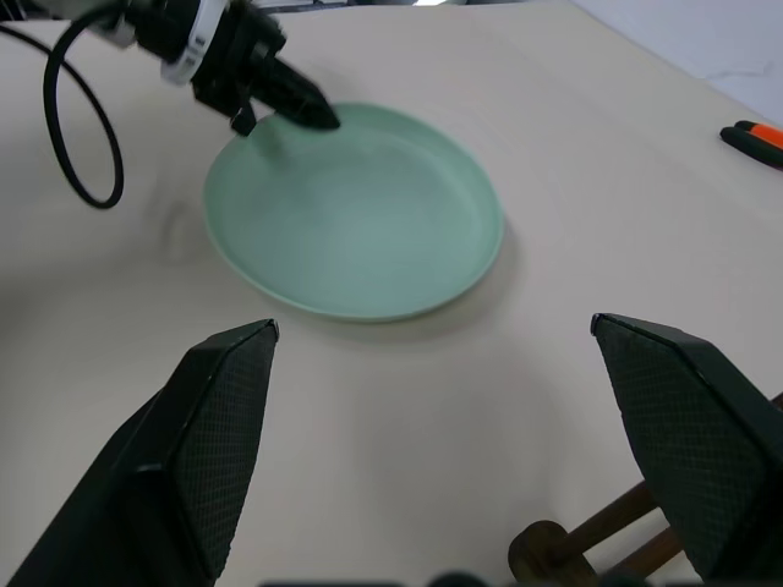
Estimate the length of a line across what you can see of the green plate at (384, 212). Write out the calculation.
Real size ≈ 19.4 cm
Edge pixels: (206, 212), (500, 212)
Apparent size = 500 - 206 = 294 px
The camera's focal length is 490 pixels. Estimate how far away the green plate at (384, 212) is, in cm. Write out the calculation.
Distance = focal length · real size / apparent size = 490 · 19.4 / 294 = 32.3 cm
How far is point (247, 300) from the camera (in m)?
0.280
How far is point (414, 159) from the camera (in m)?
0.380
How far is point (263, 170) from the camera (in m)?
0.343
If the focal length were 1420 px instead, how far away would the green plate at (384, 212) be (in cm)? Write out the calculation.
Distance = focal length · real size / apparent size = 1420 · 19.4 / 294 = 93.7 cm
